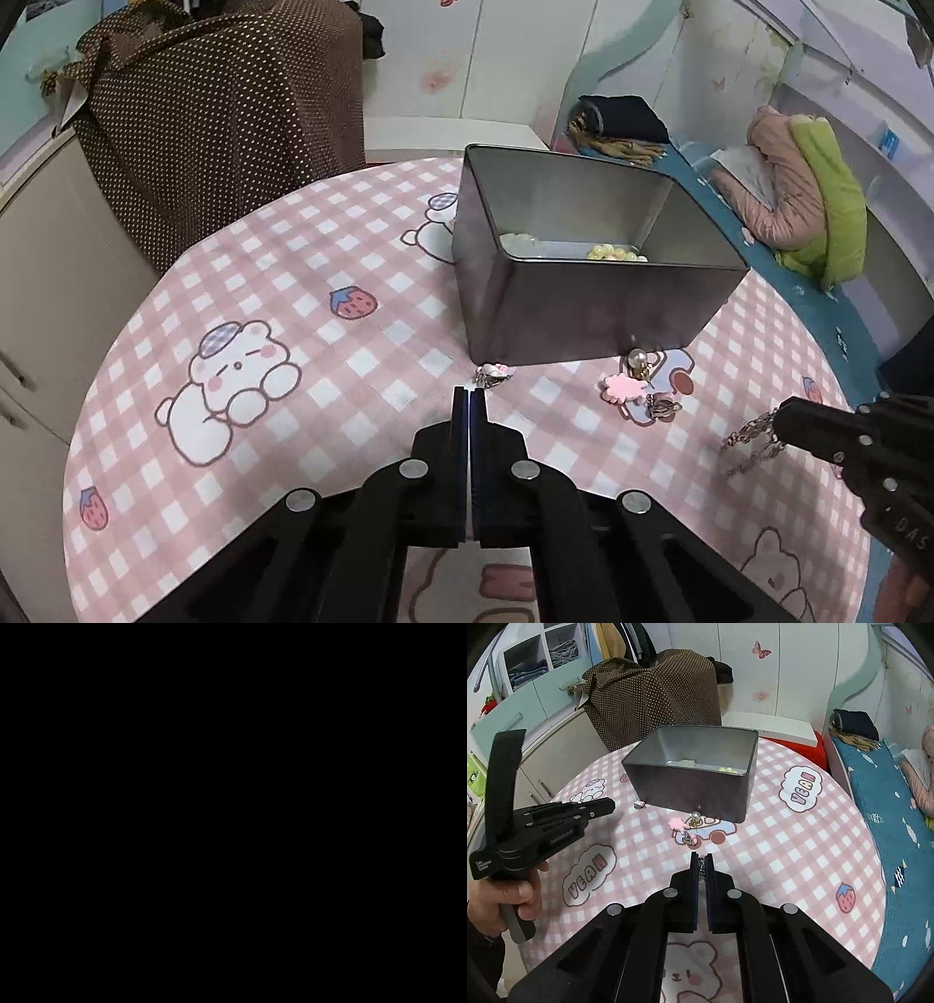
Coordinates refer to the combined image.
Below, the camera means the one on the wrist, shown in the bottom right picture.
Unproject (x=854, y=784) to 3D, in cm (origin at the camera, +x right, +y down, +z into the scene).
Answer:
(68.0, -12.5, 57.4)

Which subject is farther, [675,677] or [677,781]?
[675,677]

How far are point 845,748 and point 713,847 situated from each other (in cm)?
103.9

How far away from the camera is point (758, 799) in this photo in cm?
21.5

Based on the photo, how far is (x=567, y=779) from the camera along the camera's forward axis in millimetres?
680

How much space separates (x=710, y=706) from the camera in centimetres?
81.3

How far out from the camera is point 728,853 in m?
0.177

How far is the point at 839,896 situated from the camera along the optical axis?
12.3cm

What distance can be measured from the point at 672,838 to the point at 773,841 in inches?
4.30

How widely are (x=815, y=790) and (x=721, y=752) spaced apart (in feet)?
0.468

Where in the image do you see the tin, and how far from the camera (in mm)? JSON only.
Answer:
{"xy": [701, 796], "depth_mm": 184}

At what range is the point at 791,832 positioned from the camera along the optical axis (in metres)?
0.179

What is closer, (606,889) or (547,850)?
(547,850)

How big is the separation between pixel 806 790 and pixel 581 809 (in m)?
0.274

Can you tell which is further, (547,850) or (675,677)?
(675,677)

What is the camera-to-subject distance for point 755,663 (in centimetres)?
83.3

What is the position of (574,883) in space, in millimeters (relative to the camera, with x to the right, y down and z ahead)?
(-153, 86, 169)

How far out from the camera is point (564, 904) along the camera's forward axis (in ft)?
0.497
